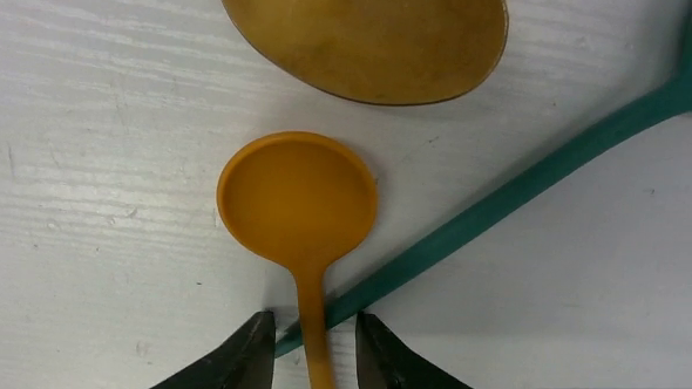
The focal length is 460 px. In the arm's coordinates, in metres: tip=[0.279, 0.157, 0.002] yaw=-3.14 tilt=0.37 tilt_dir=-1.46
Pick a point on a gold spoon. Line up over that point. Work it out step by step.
Gold spoon: pixel (367, 40)
Spot straight below the gripper: (312, 322)
Error right in the picture ≈ 0.013 m
Error up in the picture ≈ 0.083 m
Picture right, in the arm's axes = (cos(yaw), sin(yaw)) = (cos(-3.14), sin(-3.14)) = (-1.000, -0.002)
Picture up, in the arm's axes = (-sin(yaw), cos(yaw)) = (0.002, -1.000)
Move = error right × picture right + error up × picture up = 0.013 × (-1.000, -0.002) + 0.083 × (0.002, -1.000) = (-0.013, -0.083) m
Goal = tip + move = (0.279, 0.157) + (-0.013, -0.083) = (0.266, 0.074) m
Length of the move = √((-0.013)² + (-0.083)²) = 0.084 m
Lined up to begin with (within 0.02 m)? 0.084 ≥ 0.02, so no
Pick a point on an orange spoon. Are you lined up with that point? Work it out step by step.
Orange spoon: pixel (297, 195)
Spot straight below the gripper: (312, 322)
Error right in the picture ≈ -0.003 m
Error up in the picture ≈ 0.044 m
Picture right, in the arm's axes = (cos(yaw), sin(yaw)) = (cos(-3.14), sin(-3.14)) = (-1.000, -0.002)
Picture up, in the arm's axes = (-sin(yaw), cos(yaw)) = (0.002, -1.000)
Move = error right × picture right + error up × picture up = -0.003 × (-1.000, -0.002) + 0.044 × (0.002, -1.000) = (0.003, -0.044) m
Goal = tip + move = (0.279, 0.157) + (0.003, -0.044) = (0.282, 0.113) m
Length of the move = √(0.003² + (-0.044)²) = 0.044 m
Lined up (within 0.02 m)? 0.044 ≥ 0.02, so no
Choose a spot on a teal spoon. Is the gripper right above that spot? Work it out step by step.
Teal spoon: pixel (670, 101)
Spot straight below the gripper: (312, 322)
Error right in the picture ≈ 0.088 m
Error up in the picture ≈ 0.069 m
Picture right, in the arm's axes = (cos(yaw), sin(yaw)) = (cos(-3.14), sin(-3.14)) = (-1.000, -0.002)
Picture up, in the arm's axes = (-sin(yaw), cos(yaw)) = (0.002, -1.000)
Move = error right × picture right + error up × picture up = 0.088 × (-1.000, -0.002) + 0.069 × (0.002, -1.000) = (-0.088, -0.069) m
Goal = tip + move = (0.279, 0.157) + (-0.088, -0.069) = (0.191, 0.088) m
Length of the move = √((-0.088)² + (-0.069)²) = 0.112 m
Lined up (within 0.02 m)? 0.112 ≥ 0.02, so no
